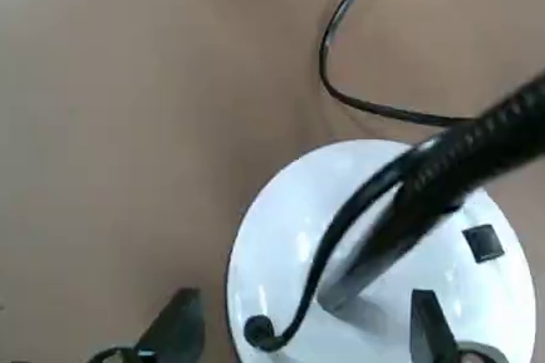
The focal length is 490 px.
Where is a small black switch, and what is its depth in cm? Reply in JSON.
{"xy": [481, 244], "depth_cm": 22.9}
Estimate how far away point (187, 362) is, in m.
0.132
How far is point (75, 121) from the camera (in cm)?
22.6
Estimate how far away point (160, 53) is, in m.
0.252
